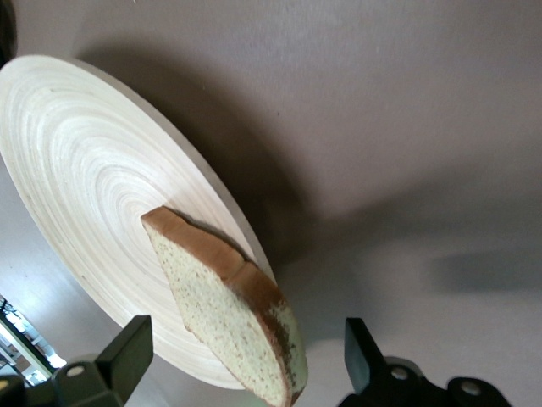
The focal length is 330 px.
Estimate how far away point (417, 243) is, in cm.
16.6
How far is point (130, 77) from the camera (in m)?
0.21
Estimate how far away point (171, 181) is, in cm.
21.2
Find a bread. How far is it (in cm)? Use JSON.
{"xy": [229, 318], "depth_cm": 18.6}
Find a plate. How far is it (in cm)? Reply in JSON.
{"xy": [76, 186], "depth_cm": 29.1}
